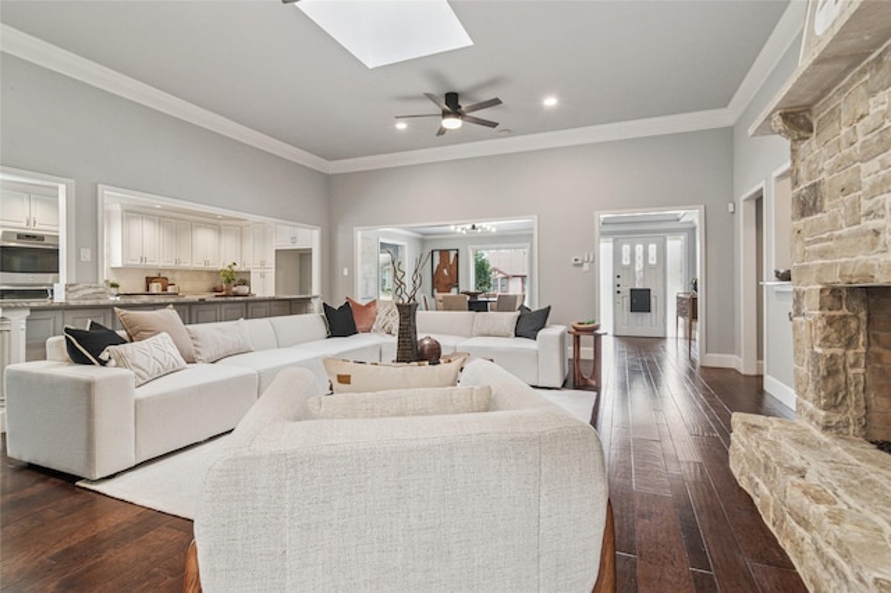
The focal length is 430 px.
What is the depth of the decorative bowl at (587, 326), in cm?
425.0
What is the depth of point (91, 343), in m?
2.475
